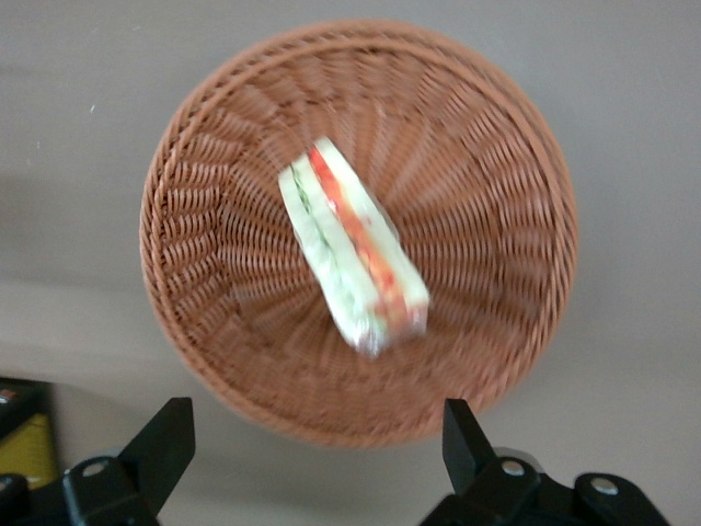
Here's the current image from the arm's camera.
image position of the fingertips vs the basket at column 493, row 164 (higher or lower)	lower
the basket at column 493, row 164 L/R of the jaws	right
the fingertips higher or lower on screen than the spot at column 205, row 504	higher
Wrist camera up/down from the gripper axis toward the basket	up
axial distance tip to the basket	15 centimeters
